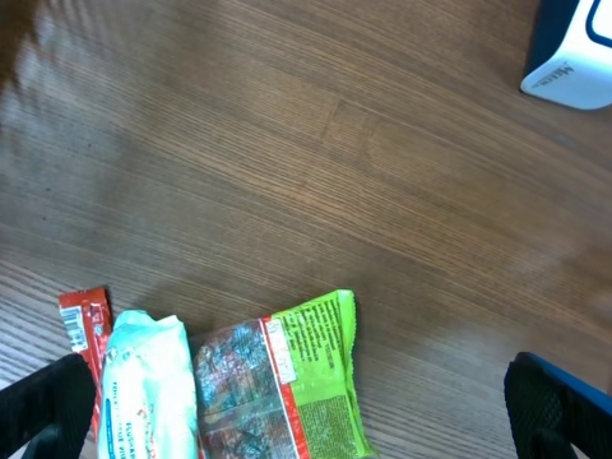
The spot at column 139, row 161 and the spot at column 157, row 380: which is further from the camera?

the spot at column 139, row 161

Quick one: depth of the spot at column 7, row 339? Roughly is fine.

30 centimeters

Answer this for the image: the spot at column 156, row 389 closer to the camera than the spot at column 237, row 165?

yes

